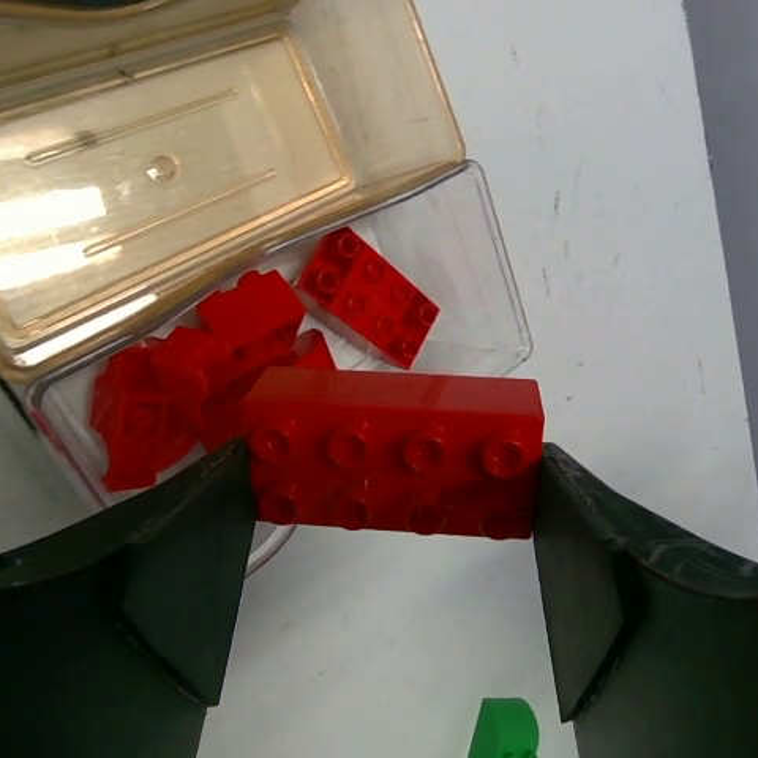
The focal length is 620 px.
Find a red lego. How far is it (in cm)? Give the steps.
Location: (352, 283)
Edge pixels: (346, 326), (396, 268)
Apparent size = √((396 - 346)² + (326 - 268)²) = 77 px
Real size ≈ 3.2 cm
Distance = focal length × real size / apparent size = 620 × 3.2 / 77 = 25.8 cm
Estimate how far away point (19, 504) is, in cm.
20.2
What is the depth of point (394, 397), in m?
0.135
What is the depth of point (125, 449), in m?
0.200
